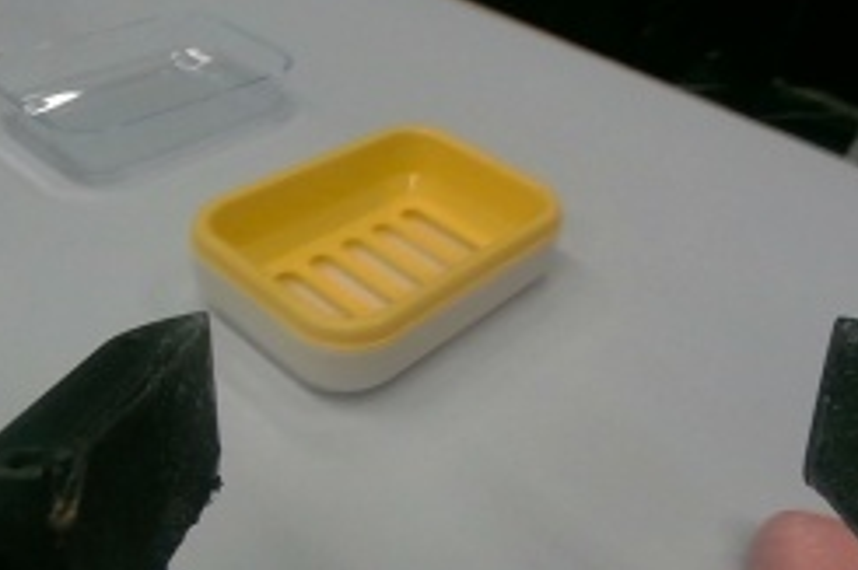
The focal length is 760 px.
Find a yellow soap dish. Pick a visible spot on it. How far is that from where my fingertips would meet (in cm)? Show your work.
Where the fingertips would meet: pixel (496, 369), depth ≈ 11.2 cm
Yellow soap dish: pixel (369, 250), depth ≈ 30.9 cm
Ahead = object depth - fingertip depth = 30.9 - 11.2 = 19.7 cm
Right of the fingertips ≈ -3.6 cm
Down from the fingertips ≈ -3.7 cm
Distance = sqrt(ahead^2 + right^2 + down^2) = sqrt(19.7^2 + (-3.6)^2 + (-3.7)^2) = 20.4 cm
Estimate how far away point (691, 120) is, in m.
0.459
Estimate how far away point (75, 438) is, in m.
0.064
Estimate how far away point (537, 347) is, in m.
0.294
